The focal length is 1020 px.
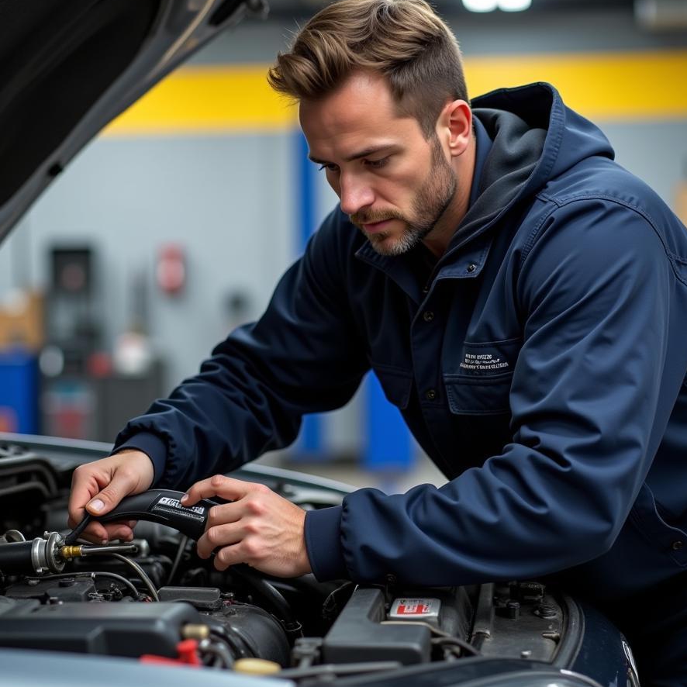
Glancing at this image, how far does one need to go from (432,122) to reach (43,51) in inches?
28.0

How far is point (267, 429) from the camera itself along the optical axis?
209 centimetres

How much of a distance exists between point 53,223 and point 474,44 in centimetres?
378

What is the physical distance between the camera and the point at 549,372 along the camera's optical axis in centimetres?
143

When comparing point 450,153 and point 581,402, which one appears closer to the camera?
point 581,402

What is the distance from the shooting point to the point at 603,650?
57.0 inches

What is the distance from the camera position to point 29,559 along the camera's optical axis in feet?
5.16

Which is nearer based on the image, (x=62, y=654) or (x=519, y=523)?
(x=62, y=654)

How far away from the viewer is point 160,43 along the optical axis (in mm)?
2026

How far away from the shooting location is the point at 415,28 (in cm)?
169

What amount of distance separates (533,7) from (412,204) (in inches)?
273

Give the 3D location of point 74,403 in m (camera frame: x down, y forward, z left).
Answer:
(0.47, 7.93, 2.10)

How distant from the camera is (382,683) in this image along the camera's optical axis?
1.11m

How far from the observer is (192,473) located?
6.24 feet

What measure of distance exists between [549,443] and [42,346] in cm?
739

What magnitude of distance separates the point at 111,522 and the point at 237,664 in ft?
2.07

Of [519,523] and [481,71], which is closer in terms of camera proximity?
[519,523]

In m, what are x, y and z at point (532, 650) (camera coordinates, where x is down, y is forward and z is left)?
(0.41, 1.38, -0.25)

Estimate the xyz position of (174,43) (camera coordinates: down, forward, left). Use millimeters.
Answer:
(-612, 2056, 345)

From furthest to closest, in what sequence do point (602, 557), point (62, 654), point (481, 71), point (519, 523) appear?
point (481, 71) → point (602, 557) → point (519, 523) → point (62, 654)

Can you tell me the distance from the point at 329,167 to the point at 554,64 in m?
6.80

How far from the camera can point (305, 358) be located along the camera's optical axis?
6.91ft

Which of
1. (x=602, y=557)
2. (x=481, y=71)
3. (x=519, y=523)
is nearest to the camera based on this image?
(x=519, y=523)
